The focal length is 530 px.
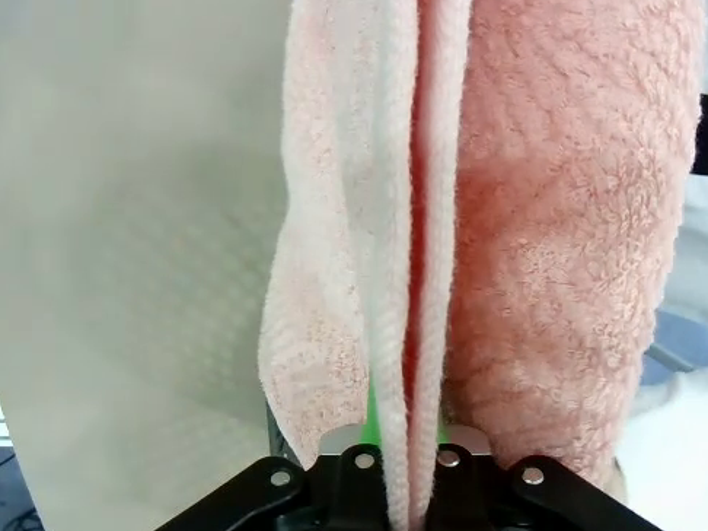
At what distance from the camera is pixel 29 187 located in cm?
42.4

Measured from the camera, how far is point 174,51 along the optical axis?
0.43 meters

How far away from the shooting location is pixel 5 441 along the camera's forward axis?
623mm

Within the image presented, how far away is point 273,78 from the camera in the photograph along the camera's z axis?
0.46 metres

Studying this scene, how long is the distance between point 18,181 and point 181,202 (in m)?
0.16

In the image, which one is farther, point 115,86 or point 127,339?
point 127,339

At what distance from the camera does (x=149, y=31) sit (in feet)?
1.36

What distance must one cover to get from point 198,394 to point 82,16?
1.298ft

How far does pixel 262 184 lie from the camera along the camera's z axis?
0.49 metres

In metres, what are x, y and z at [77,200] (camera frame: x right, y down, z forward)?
(-0.258, -0.059, 0.443)

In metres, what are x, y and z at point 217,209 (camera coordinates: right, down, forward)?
(-0.129, -0.053, 0.486)

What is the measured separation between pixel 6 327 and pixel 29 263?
0.253 feet

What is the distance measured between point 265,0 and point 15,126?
26.0 centimetres

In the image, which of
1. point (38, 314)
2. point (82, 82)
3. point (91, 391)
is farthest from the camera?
point (91, 391)

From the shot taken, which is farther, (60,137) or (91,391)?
(91,391)

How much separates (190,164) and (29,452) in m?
0.38

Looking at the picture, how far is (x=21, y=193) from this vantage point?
0.42 m

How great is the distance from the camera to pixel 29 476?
0.51 metres

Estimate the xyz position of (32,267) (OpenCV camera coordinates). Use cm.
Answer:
(-31.3, 0.3, 44.6)

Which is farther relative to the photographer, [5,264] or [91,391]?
[91,391]

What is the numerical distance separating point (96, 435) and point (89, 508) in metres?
0.12

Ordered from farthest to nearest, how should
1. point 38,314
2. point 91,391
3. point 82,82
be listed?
point 91,391 → point 38,314 → point 82,82

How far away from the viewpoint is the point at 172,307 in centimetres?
50.2
